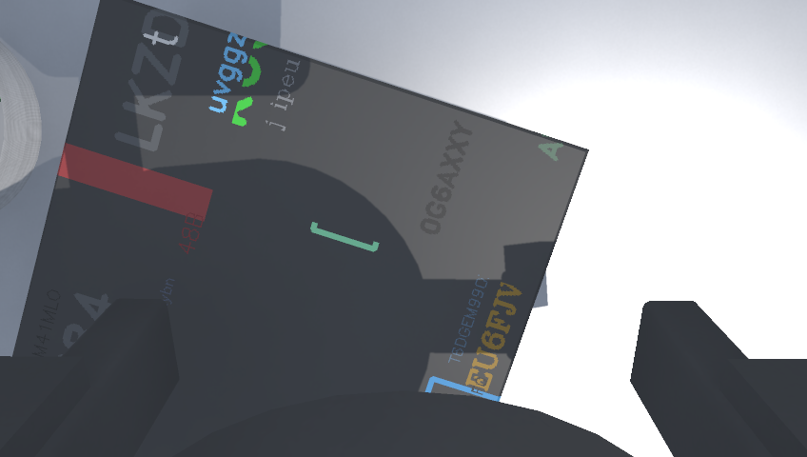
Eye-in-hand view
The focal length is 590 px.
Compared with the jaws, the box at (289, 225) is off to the left.
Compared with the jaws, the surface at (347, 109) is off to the left.
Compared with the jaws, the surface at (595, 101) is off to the right.
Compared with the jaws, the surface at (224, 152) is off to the left.
